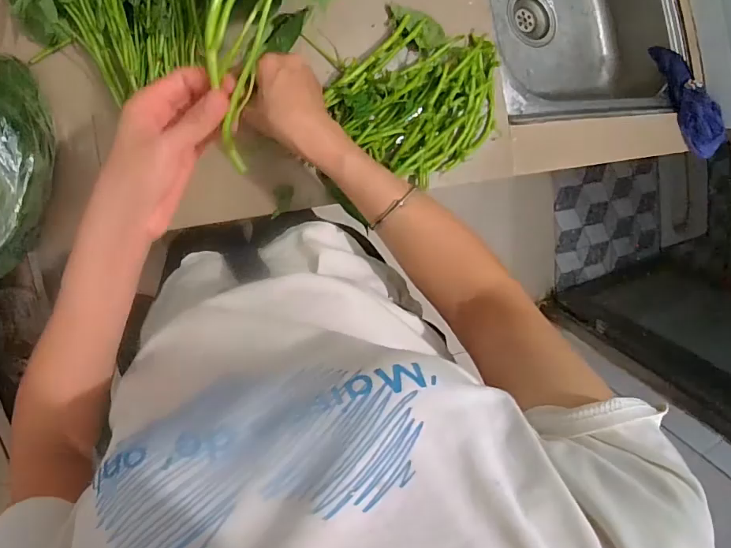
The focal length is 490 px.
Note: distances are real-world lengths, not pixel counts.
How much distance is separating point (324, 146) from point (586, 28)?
2.304 feet

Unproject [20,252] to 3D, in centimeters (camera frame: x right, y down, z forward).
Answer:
(-37.3, -1.6, 43.3)

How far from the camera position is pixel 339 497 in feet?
0.639

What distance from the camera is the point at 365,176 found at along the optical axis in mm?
420

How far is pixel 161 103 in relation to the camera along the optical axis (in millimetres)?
281

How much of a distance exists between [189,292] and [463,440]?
28.8cm

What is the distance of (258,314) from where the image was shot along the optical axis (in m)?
0.335

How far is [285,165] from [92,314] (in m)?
0.294

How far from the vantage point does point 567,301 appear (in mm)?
1553

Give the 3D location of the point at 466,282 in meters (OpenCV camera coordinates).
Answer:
(0.085, 0.008, 0.402)

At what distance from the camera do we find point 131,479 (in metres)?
0.203

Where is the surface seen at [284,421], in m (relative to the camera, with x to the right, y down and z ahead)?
(-0.037, 0.072, 0.226)

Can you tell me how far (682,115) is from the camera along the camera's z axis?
2.130 ft

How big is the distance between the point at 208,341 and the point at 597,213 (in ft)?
5.587

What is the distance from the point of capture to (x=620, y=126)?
893 millimetres

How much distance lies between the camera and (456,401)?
23.3cm
